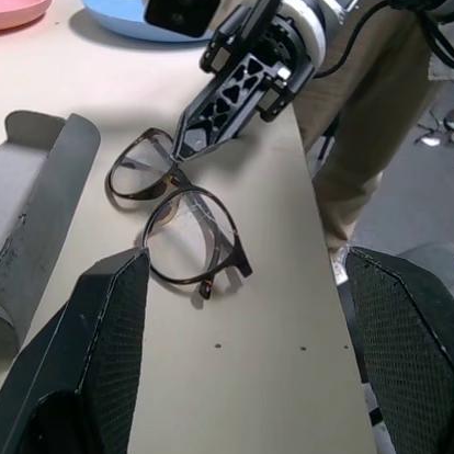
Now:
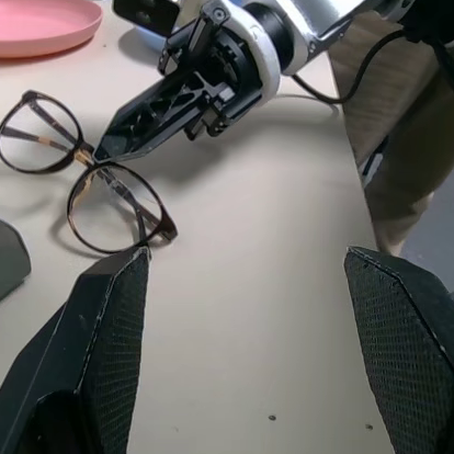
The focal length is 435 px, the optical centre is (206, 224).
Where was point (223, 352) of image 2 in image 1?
[172, 295]
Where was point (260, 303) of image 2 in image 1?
[207, 253]
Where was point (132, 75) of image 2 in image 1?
[87, 54]
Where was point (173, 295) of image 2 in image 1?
[126, 248]
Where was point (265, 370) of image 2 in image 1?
[211, 308]
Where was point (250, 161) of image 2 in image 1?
hidden
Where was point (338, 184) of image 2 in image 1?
[281, 151]
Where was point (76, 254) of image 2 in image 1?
hidden
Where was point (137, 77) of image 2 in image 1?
[90, 53]
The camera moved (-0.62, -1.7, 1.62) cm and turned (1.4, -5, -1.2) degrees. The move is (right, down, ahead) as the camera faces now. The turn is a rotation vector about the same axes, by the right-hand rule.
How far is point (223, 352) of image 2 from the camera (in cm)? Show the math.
Same point in image 1: (172, 295)
Lens distortion: small
Without the rotation = (172, 295) rotated by (-1.4, 5, 1.2) degrees = (208, 305)
Parallax in y = 305 - 352 = -47 px
Pixels from centre = 305 - 224 = 81 px
Depth = (focal length * move down - pixels from centre * move ahead) / parallax = (435 * (-1.7) - 81 * 1.62) / (-47) = (-739.5 - 131.22) / (-47) = -870.72 / (-47) = 18.5 cm
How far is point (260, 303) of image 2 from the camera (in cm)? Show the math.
Same point in image 1: (207, 253)
Lens distortion: small
Without the rotation = (207, 253) rotated by (-1.4, 5, 1.2) degrees = (244, 264)
Parallax in y = 264 - 303 = -39 px
Pixels from centre = 264 - 224 = 40 px
Depth = (focal length * move down - pixels from centre * move ahead) / parallax = (435 * (-1.7) - 40 * 1.62) / (-39) = (-739.5 - 64.8) / (-39) = -804.3 / (-39) = 20.6 cm
